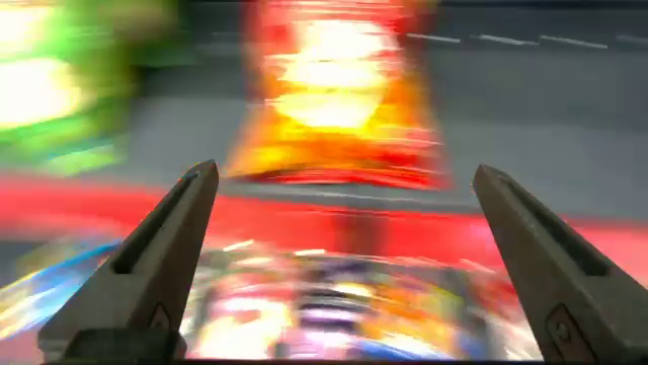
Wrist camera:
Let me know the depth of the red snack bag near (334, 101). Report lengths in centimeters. Approximately 22.3 cm.
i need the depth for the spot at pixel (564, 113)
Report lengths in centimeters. Roughly 33.2 cm from the viewpoint.
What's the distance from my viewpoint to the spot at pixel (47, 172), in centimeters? That's 27.4 cm.
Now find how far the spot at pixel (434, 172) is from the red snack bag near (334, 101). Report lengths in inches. 3.5 in or so.
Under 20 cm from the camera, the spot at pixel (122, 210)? nope
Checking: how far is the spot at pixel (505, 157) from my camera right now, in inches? Approximately 11.0 in.
